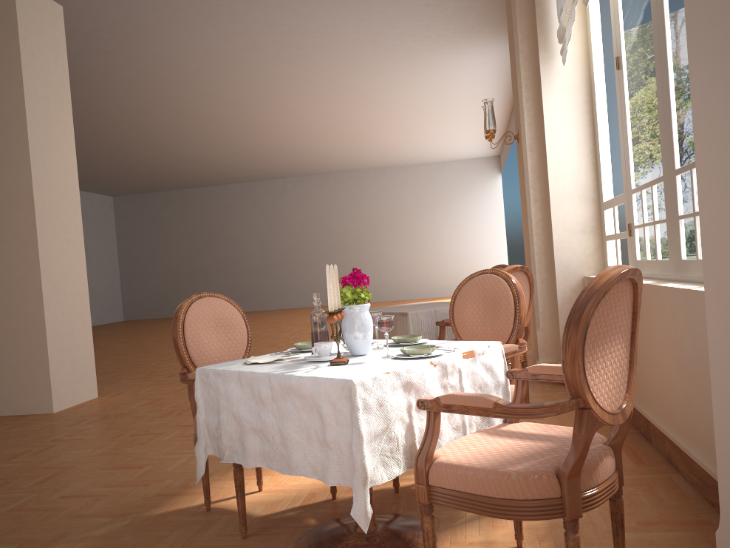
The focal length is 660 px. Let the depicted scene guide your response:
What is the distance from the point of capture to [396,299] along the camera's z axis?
64.7 ft

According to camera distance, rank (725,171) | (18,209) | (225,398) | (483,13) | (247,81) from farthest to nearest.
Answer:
(247,81) > (483,13) > (18,209) > (225,398) > (725,171)

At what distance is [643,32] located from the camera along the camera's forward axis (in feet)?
11.1

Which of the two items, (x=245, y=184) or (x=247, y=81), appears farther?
(x=245, y=184)

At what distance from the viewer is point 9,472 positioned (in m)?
3.70

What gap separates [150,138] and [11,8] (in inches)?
319

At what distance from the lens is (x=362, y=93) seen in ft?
37.0

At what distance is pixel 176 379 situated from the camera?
6868 mm

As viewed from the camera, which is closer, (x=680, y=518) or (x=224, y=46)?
(x=680, y=518)

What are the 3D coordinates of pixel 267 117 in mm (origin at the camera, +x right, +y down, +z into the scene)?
(-1843, -2948, 12397)

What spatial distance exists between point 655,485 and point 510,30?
3.84 metres

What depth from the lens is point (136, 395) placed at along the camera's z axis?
19.8ft

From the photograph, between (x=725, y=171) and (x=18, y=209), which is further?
(x=18, y=209)

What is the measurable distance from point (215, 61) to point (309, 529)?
25.8ft

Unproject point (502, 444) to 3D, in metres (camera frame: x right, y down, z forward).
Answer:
(0.40, 0.50, 1.89)

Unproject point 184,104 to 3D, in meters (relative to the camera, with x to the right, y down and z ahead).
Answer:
(-3.04, -2.84, 11.09)

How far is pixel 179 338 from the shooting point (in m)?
2.78

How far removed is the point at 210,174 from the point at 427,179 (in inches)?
246

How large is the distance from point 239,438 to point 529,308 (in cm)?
249

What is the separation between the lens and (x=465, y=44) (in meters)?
9.19

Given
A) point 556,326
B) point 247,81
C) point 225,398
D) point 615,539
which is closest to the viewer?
point 615,539

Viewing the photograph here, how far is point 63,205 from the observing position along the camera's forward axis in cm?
584

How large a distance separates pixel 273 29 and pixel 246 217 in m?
12.7
